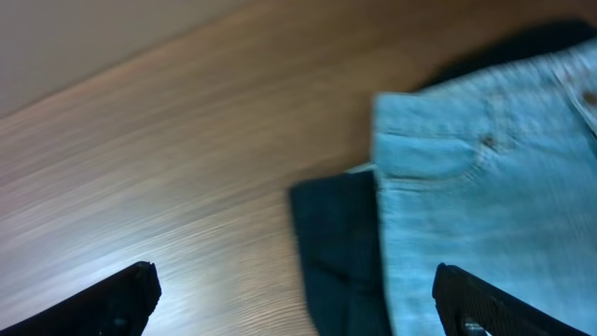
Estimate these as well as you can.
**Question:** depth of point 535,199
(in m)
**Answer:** about 0.247 m

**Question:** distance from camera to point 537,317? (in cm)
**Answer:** about 6.1 cm

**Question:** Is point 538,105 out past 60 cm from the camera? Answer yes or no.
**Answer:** no

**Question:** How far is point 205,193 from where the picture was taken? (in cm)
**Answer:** about 33.2 cm

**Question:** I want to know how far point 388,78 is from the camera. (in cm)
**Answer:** about 32.9 cm

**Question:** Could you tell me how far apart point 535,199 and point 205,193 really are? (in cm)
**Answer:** about 30.9 cm

